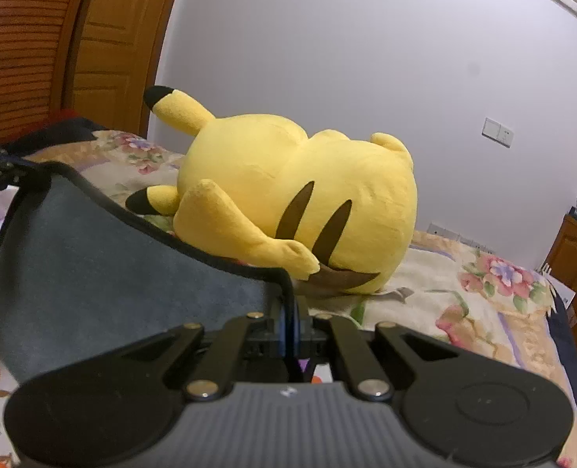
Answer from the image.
### How far are the spot at <248, 182> and the wooden door at <115, 52> from each other? I need it in millimeters. No need to be exact. Answer in JSON.
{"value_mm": 1472}

### How far off is the spot at <204, 288> from whoever took this picture? I need it in millimeters. No need to be exact. Answer in JSON.
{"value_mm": 168}

### the depth at the spot at <504, 99>? I need it in millimeters. No need to be exact. Answer in JSON.
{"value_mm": 999}

### farther from camera: the spot at <164, 323> than the spot at <189, 0>? Answer in JSON.
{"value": false}

### From this vantage point, how far off is the wooden door at <115, 52>? I need it in millimeters. No need to be exact. Answer in JSON.
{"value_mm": 1135}

